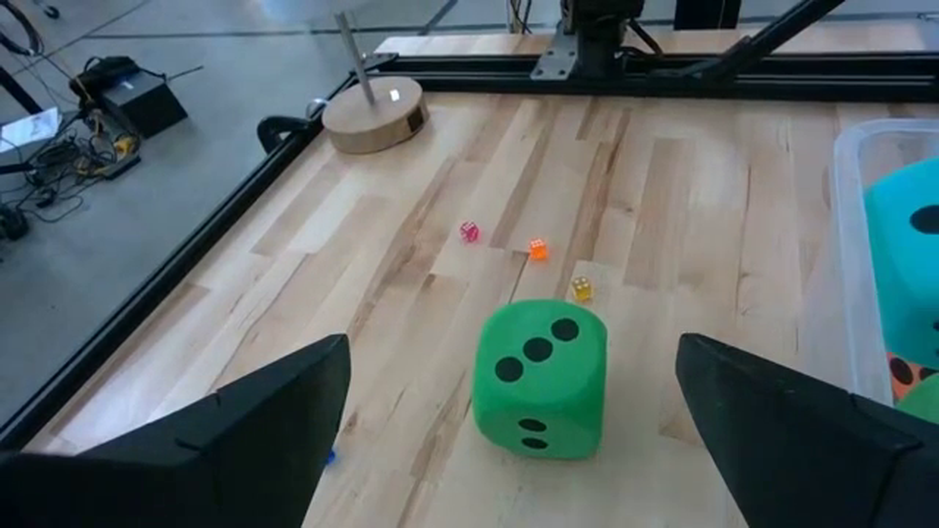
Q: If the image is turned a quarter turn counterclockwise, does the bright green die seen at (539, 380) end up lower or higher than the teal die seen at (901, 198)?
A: lower
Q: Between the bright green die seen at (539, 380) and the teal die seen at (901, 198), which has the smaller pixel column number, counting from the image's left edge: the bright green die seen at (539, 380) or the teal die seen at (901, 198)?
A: the bright green die
